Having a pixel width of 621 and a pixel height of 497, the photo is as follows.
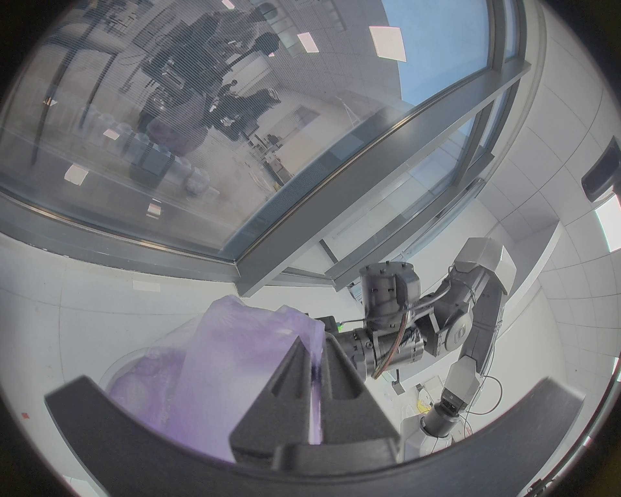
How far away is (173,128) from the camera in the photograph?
0.255 meters

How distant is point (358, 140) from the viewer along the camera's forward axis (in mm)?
575

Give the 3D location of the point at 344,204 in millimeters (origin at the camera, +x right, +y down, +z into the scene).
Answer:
(124, -159, 586)

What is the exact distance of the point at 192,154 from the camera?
326mm

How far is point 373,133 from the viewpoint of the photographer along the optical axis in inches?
22.44

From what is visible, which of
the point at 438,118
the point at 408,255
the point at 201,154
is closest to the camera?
the point at 201,154

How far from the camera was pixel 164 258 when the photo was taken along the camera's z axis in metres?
0.456

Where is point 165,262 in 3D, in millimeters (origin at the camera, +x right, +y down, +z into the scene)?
(-481, 45, 455)

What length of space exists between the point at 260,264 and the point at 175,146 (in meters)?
0.509

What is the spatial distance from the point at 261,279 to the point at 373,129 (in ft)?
2.500

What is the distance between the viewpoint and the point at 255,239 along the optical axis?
702 millimetres

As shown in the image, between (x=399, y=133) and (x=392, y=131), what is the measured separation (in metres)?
0.032

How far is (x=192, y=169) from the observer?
353 millimetres

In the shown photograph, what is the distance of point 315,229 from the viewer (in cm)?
61.6

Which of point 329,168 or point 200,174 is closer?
point 200,174

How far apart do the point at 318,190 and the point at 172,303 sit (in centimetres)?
67.1

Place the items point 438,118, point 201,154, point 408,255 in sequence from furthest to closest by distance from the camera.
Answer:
1. point 408,255
2. point 438,118
3. point 201,154

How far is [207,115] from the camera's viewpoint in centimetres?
28.0

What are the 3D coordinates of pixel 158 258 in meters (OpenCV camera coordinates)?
(-0.494, 0.031, 0.438)

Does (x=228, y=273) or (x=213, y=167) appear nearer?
(x=213, y=167)

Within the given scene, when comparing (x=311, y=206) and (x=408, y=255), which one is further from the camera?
(x=408, y=255)

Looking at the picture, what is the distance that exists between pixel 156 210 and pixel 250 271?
0.431 meters

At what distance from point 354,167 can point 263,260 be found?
0.520m
